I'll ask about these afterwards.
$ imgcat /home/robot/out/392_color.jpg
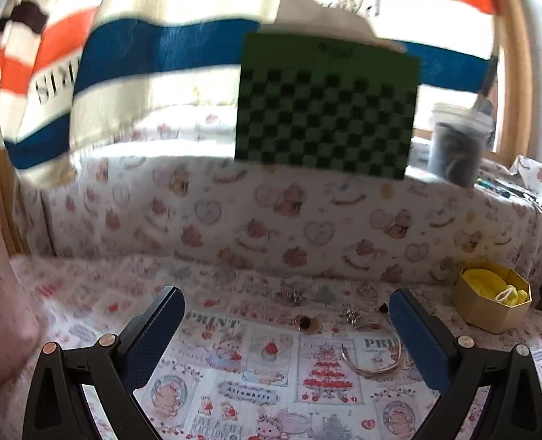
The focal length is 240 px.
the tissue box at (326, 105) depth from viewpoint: 20 centimetres
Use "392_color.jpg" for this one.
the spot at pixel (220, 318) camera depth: 22 centimetres
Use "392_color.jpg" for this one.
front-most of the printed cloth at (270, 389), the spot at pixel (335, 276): the printed cloth at (270, 389)
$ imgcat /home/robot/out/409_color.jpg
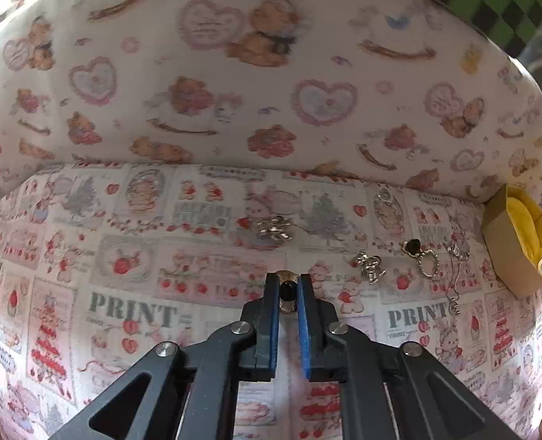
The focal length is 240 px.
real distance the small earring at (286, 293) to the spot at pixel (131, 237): 10 centimetres
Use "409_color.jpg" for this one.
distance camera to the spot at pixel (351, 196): 17 centimetres
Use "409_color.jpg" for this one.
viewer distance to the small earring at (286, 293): 12 centimetres
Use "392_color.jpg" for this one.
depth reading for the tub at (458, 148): 23 centimetres
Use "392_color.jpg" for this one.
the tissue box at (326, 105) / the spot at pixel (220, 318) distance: 22 centimetres
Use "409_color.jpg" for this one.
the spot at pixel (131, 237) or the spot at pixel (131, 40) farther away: the spot at pixel (131, 237)
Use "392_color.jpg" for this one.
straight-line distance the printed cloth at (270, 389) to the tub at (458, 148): 34 centimetres
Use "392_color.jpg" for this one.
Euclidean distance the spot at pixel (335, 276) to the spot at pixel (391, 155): 17 centimetres
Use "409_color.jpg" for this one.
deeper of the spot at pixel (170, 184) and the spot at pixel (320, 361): the spot at pixel (170, 184)
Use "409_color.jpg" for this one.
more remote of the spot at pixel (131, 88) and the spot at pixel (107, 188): the spot at pixel (107, 188)
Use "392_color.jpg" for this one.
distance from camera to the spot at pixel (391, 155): 21 centimetres
